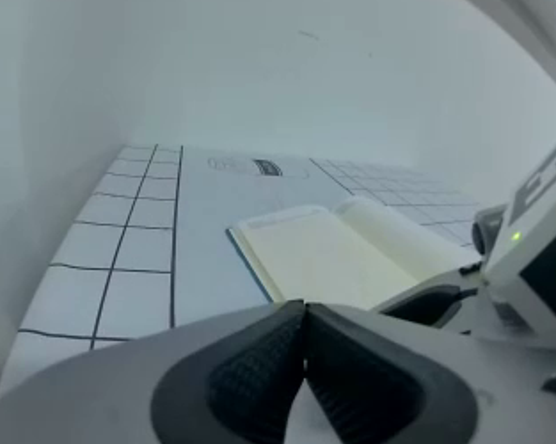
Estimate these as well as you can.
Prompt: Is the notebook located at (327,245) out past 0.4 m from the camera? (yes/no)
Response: no

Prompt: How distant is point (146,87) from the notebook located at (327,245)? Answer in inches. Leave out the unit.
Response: 17

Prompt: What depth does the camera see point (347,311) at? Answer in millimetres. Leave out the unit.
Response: 103

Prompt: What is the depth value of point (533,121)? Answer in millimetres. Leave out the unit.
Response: 905

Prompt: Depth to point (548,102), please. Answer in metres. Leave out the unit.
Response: 0.89

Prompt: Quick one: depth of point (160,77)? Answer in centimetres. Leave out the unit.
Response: 45

